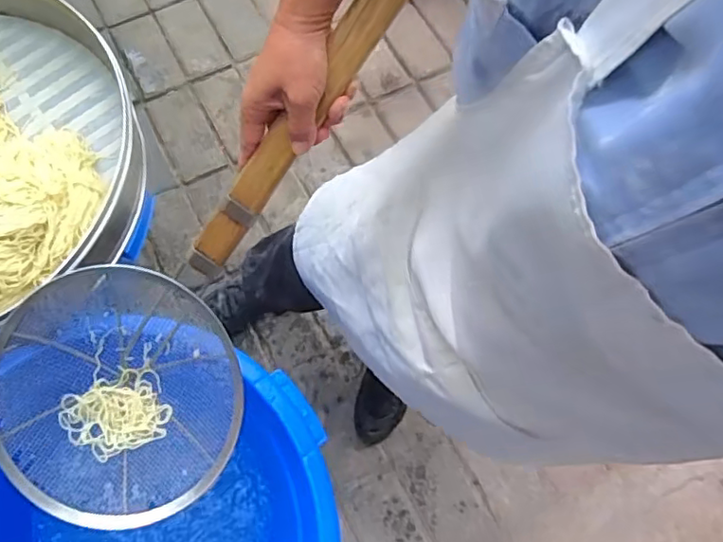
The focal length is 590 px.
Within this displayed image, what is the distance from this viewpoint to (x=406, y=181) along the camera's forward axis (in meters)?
0.561

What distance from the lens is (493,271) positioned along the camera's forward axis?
33.8cm

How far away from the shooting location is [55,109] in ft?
2.561

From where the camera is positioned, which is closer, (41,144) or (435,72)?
(41,144)

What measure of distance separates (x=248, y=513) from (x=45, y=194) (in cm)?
61.5

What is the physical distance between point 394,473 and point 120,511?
741mm

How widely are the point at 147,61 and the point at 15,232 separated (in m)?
0.924

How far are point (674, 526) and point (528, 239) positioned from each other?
1.251 meters

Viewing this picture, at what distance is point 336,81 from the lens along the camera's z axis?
490 mm

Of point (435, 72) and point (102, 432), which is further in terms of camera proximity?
point (435, 72)

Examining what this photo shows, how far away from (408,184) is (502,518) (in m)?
0.944

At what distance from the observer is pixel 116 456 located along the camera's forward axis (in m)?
0.631

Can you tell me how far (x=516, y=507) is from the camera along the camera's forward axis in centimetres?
129.6

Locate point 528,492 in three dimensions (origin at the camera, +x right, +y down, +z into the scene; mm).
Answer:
(303, 426, 1308)

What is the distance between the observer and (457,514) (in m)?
1.268

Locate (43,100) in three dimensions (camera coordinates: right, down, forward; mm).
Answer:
(-468, -251, 779)

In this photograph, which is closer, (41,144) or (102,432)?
(102,432)

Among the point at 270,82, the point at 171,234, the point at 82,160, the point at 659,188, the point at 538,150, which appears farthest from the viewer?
the point at 171,234

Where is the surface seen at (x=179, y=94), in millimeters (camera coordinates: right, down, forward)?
(-463, -450, 1414)

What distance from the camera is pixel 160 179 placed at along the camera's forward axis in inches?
52.93

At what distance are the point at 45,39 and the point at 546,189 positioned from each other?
0.840 metres

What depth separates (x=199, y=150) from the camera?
1375 millimetres

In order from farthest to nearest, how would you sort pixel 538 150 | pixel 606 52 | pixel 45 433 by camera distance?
pixel 45 433 → pixel 538 150 → pixel 606 52
